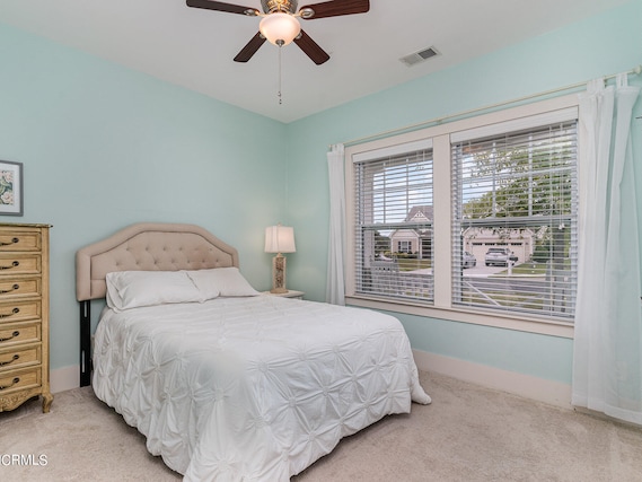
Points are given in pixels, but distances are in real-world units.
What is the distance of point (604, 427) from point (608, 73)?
2.37 metres

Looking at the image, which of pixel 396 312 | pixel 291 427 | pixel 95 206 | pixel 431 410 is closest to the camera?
pixel 291 427

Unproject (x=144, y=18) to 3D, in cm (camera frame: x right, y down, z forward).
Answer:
(-127, -160, 255)

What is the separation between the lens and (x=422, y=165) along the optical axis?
3.58 metres

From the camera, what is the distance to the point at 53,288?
9.33 ft

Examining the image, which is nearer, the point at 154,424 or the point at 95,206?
the point at 154,424

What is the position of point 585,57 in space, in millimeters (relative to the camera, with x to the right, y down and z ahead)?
(1887, -1318, 2672)

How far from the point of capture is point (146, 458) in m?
1.95

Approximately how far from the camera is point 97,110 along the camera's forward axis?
3.10 meters

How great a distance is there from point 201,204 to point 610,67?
12.0ft

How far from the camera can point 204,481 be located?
156 cm

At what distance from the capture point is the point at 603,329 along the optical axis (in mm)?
2486

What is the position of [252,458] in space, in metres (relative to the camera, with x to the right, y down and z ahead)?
(-0.31, 0.96, 1.58)

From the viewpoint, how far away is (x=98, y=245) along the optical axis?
3.02 m

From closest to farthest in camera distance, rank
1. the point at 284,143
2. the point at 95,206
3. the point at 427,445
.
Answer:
the point at 427,445, the point at 95,206, the point at 284,143

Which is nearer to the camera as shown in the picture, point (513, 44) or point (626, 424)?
point (626, 424)

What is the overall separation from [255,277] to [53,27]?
2988 mm

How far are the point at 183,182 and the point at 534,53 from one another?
3326mm

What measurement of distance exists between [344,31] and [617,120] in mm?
1972

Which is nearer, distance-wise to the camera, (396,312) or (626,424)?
(626,424)

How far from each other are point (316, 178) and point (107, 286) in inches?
99.9

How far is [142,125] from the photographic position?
3.41m

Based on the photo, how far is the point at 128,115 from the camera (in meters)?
3.30
